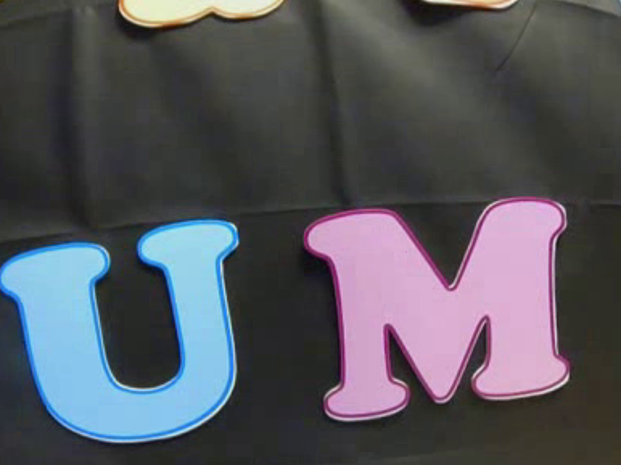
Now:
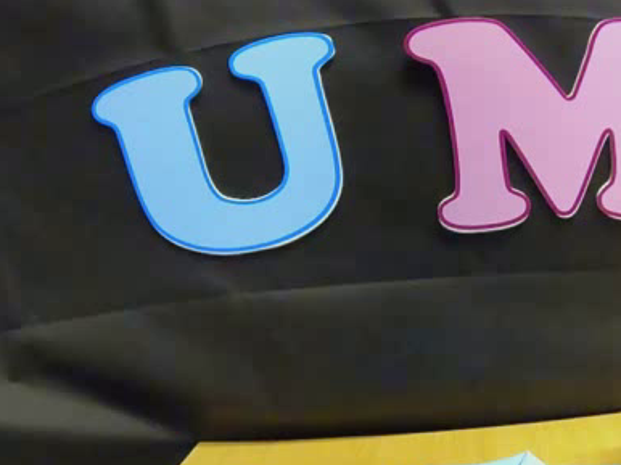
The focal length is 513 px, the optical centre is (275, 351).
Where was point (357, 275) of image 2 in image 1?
[243, 464]
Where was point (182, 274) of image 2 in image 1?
[75, 458]
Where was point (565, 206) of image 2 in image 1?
[442, 393]
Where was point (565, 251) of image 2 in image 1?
[441, 431]
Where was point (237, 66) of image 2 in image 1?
[144, 251]
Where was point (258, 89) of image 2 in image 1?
[162, 276]
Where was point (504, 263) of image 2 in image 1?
[383, 448]
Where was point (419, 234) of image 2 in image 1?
[304, 421]
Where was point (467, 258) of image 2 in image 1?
[348, 444]
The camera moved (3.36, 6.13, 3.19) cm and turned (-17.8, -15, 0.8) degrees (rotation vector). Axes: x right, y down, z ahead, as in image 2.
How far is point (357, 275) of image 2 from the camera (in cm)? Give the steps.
Match in image 1: (243, 464)
Lens distortion: too large to triangulate
Depth: about 63.4 cm
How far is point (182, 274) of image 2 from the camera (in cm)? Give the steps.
Match in image 1: (75, 458)
Lens distortion: too large to triangulate
Depth: about 67.5 cm
